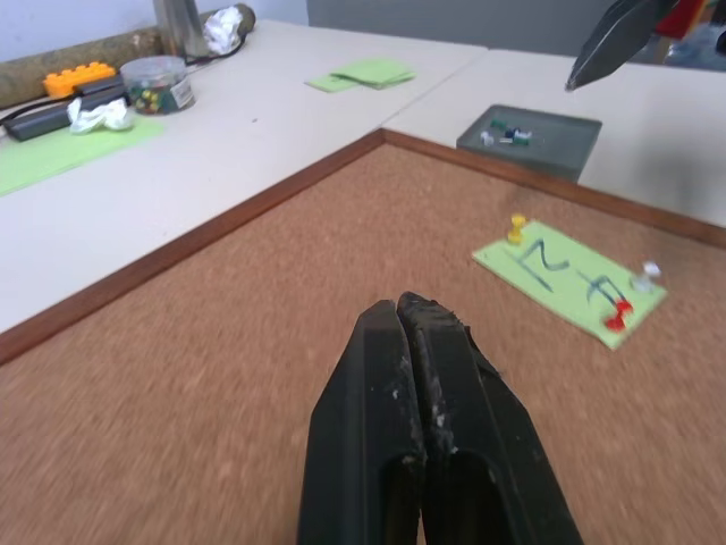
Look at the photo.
[INFO] depth at the tray near [531, 136] (cm): 34.8
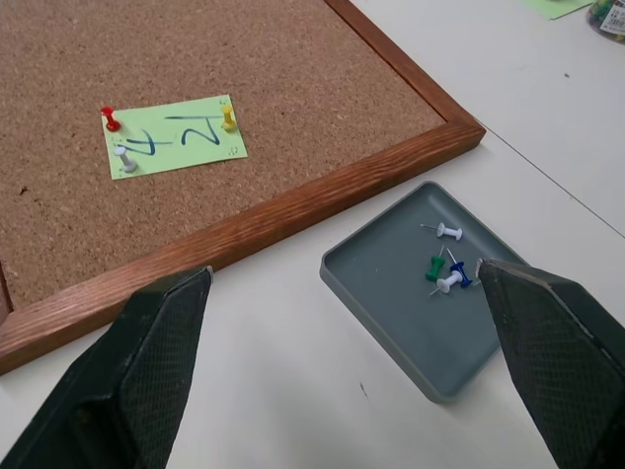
[INFO] depth at the red pushpin near [111, 118] (cm): 22.0
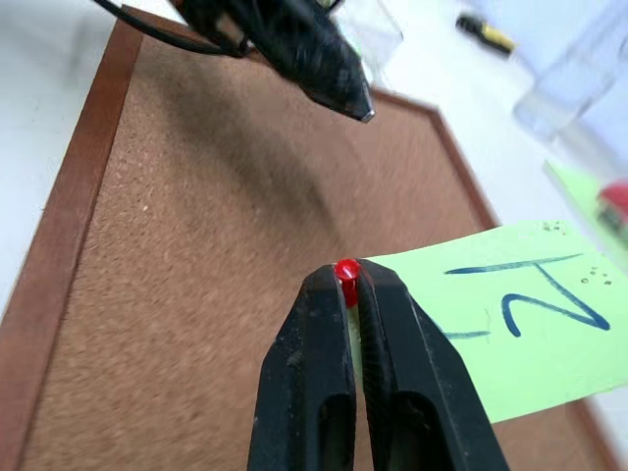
[INFO] depth at the green note near [491, 318] (cm): 12.1
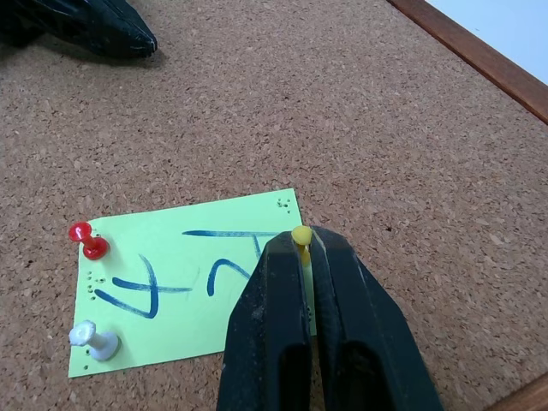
[INFO] depth at the yellow pushpin near [301, 234] (cm): 9.8
